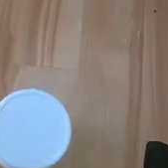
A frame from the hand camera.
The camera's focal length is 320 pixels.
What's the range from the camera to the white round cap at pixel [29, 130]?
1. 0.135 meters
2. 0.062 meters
1.
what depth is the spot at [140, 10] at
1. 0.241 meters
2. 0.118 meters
1.
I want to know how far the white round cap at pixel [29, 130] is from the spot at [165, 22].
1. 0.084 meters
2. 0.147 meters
2.
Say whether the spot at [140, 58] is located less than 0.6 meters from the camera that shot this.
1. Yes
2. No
1.
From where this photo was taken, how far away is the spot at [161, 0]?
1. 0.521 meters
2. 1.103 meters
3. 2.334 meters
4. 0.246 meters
4.
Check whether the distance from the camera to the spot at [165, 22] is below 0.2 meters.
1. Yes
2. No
2.
